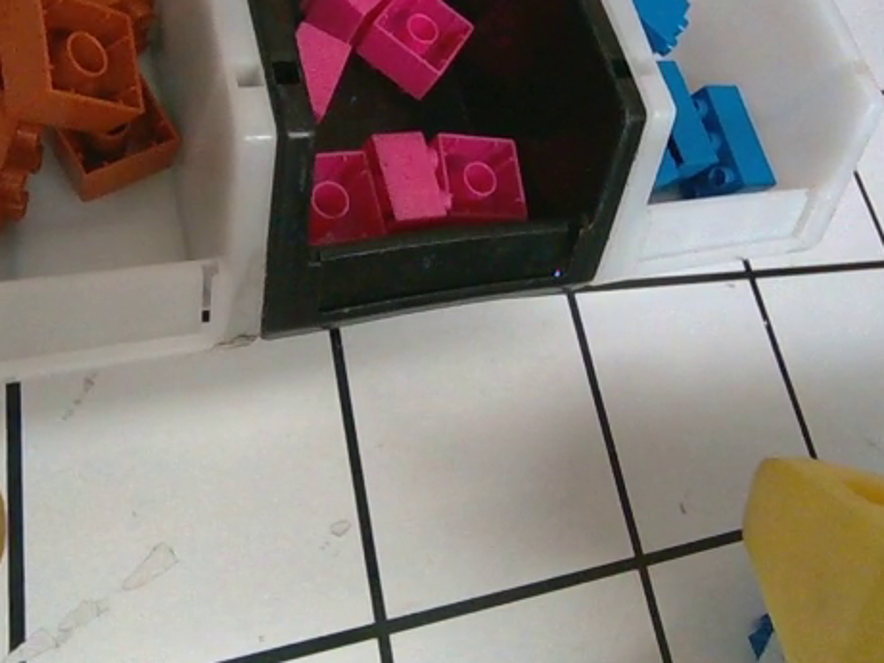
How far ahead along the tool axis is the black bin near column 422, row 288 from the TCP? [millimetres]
around 131 millimetres

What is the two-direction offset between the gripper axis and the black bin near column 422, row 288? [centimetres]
right 1.7 centimetres / down 5.1 centimetres

